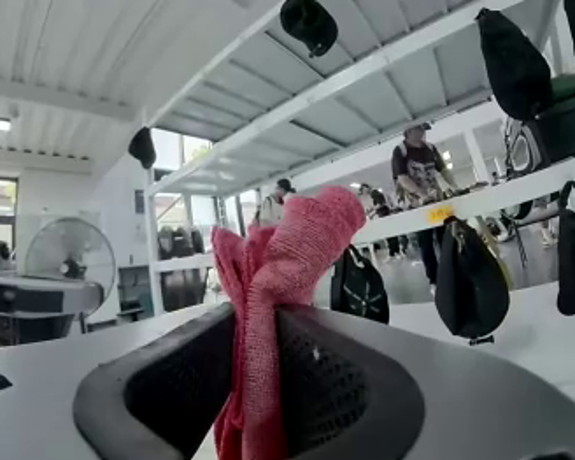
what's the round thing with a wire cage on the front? it's a fan.
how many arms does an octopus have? an octopus has eight arms.
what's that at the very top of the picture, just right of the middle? it's a dark cap hanging from the shelf frame.
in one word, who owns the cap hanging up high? unknown
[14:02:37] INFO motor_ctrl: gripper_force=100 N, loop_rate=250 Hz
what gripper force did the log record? 100 n
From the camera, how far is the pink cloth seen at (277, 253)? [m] 0.11 meters.
